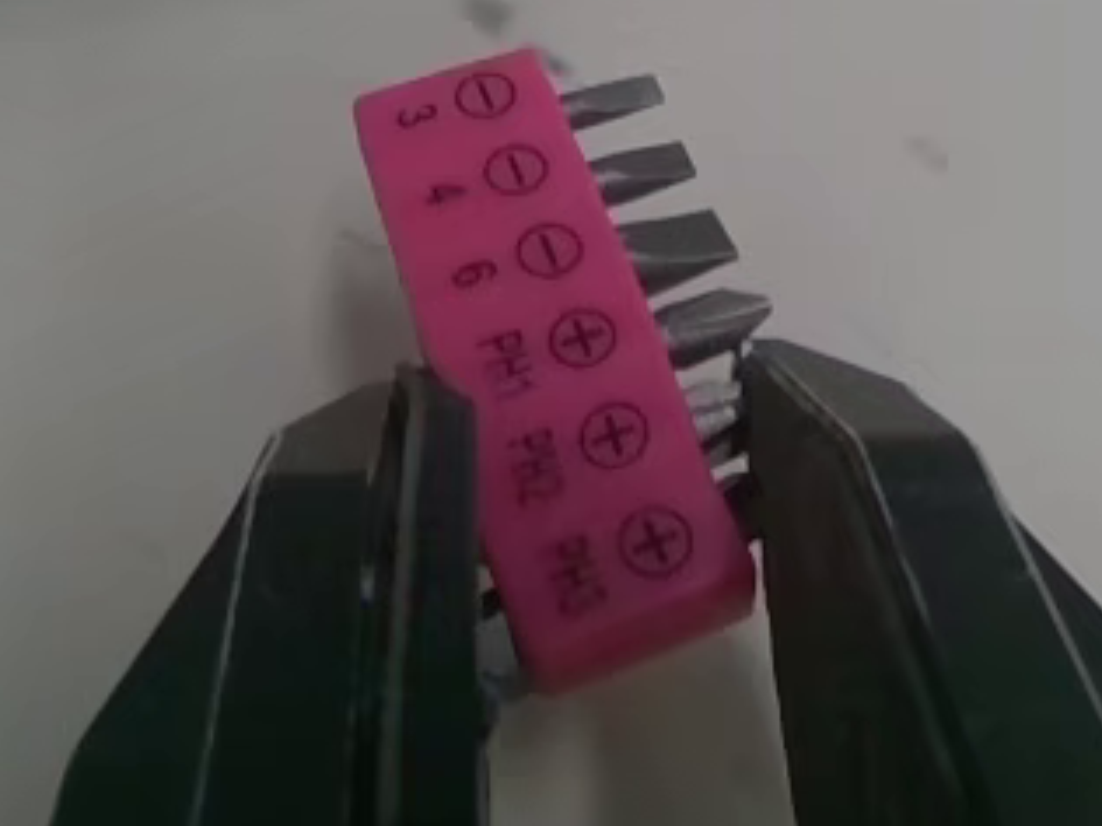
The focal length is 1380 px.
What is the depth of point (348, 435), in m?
0.085
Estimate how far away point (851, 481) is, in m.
0.076
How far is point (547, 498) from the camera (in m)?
0.092
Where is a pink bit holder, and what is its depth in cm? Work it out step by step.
Location: (544, 369)
Edges: (455, 67), (651, 655)
Size in the image = √((651 − 455)² + (655 − 67)²) = 620 px
True size ≈ 4.6 cm
Depth = focal length × true size / size in the image = 1380 × 4.6 / 620 = 10.2 cm
